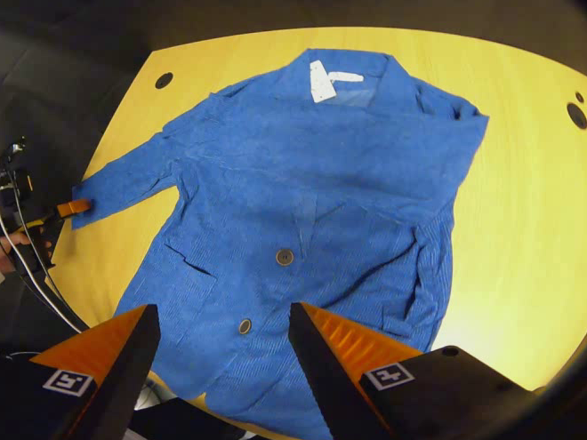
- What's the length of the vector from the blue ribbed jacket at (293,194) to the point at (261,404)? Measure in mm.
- 332mm
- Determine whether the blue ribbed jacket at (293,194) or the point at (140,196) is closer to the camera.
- The blue ribbed jacket at (293,194)
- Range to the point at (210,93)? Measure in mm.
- 498mm
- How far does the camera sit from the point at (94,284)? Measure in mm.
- 485mm
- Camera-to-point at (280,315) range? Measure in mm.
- 343mm
